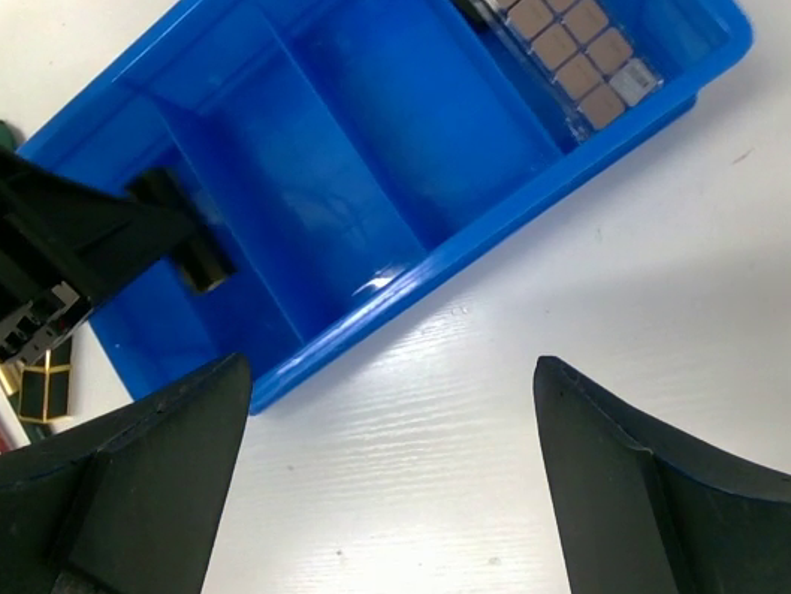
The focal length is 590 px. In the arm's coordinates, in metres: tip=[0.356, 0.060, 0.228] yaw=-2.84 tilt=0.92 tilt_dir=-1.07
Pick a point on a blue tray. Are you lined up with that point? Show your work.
Blue tray: pixel (358, 142)
Spot straight below the gripper: (494, 332)
Error right in the image: about -0.080 m
Error up in the image: about 0.114 m
Image right, in the arm's axes = (cos(yaw), sin(yaw)) = (cos(-2.84), sin(-2.84)) = (-0.955, -0.297)
Image up, in the arm's axes = (-sin(yaw), cos(yaw)) = (0.297, -0.955)
Move = error right * image right + error up * image up = -0.080 * (-0.955, -0.297) + 0.114 * (0.297, -0.955) = (0.110, -0.085) m
New position = tip + move = (0.356, 0.060) + (0.110, -0.085) = (0.466, -0.025) m
Length of the move = sqrt(0.110^2 + (-0.085)^2) = 0.139 m
Lined up (within 0.02 m)? 0.139 >= 0.02, so no
